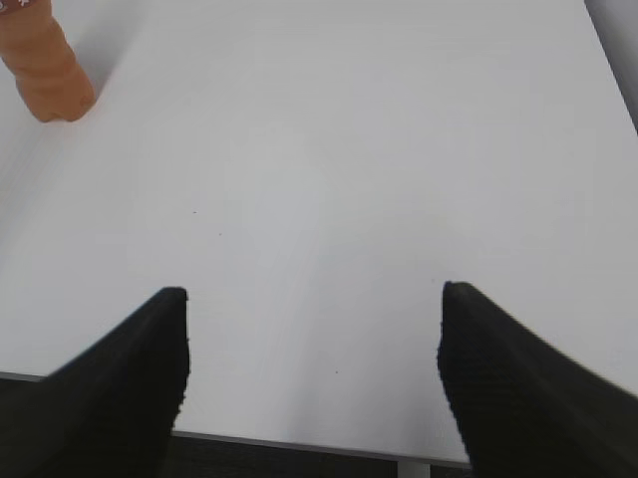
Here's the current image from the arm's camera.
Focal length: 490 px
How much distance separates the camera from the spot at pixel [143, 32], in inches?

It's roughly 21.9 inches from the lens.

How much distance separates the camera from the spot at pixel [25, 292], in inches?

It's roughly 14.4 inches from the lens.

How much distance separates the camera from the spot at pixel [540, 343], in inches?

It's roughly 3.6 inches from the lens.

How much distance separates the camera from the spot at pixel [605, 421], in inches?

It's roughly 2.6 inches from the lens.

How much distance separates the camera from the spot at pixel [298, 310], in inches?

It's roughly 14.1 inches from the lens.

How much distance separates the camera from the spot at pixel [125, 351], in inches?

It's roughly 3.4 inches from the lens.

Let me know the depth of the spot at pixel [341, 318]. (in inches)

Approximately 14.0 inches.

